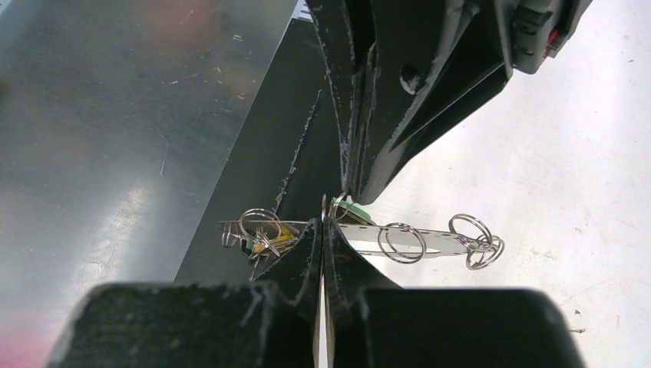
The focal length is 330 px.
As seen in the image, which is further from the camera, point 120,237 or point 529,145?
point 529,145

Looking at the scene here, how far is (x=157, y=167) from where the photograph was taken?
337 millimetres

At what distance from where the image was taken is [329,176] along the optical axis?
33.9 cm

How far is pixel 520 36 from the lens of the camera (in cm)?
10.3

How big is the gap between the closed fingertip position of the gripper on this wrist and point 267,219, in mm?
177

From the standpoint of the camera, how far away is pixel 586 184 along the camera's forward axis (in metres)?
0.341

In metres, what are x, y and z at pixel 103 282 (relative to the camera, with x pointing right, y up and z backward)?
(-0.205, -0.088, -0.302)

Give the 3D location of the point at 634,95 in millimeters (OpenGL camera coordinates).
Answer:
(352, 105, -375)

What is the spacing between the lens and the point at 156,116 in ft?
1.164

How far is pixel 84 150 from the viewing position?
0.341 metres

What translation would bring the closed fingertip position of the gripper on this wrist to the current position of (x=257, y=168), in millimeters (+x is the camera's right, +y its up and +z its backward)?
(-69, 37, -190)

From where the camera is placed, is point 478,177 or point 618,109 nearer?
point 478,177

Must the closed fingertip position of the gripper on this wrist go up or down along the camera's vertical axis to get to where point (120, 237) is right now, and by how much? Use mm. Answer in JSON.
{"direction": "down", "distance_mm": 30}

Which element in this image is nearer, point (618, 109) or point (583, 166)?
point (583, 166)

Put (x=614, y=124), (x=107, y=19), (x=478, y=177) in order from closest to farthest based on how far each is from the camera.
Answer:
(x=478, y=177) < (x=614, y=124) < (x=107, y=19)

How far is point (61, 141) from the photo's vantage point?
1.127 ft

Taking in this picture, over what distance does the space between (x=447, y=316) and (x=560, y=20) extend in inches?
4.48

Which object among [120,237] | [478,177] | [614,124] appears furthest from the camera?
[614,124]

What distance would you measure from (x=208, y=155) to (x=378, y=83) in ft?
0.918

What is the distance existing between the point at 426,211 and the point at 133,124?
319mm

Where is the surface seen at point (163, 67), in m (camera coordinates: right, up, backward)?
(-0.184, 0.135, -0.374)

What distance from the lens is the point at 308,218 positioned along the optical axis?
325 millimetres

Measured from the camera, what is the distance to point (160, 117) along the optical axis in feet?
1.163

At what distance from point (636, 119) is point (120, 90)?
0.574 metres

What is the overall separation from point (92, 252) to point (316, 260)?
0.307 meters

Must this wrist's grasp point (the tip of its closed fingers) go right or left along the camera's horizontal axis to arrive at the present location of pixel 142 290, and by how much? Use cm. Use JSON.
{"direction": "left", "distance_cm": 1.8}

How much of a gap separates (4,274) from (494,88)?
1.370 feet
